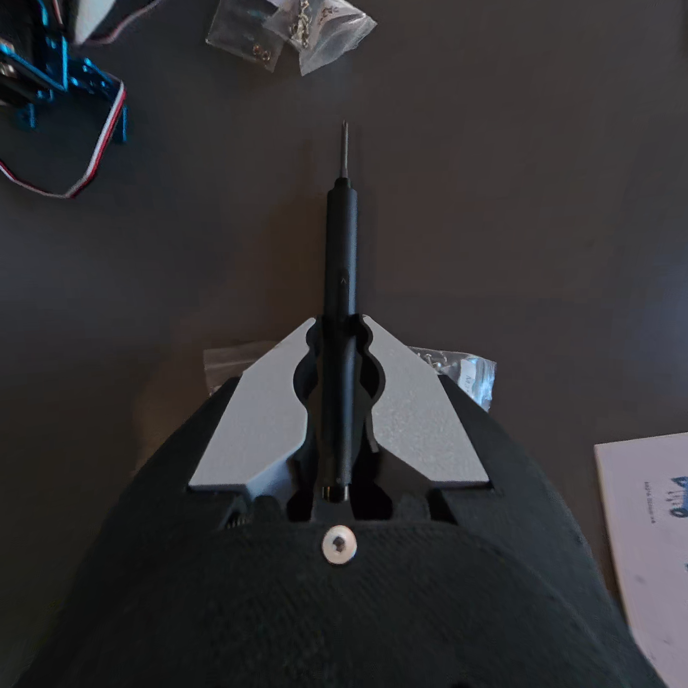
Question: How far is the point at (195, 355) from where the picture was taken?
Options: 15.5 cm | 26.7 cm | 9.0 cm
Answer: 15.5 cm

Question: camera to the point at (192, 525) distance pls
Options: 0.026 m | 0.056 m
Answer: 0.056 m

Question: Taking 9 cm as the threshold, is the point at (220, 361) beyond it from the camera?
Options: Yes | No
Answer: Yes

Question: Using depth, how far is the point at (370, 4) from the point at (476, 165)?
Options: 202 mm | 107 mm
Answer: 107 mm

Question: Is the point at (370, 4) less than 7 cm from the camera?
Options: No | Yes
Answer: No

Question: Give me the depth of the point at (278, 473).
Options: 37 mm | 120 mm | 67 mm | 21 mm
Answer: 67 mm

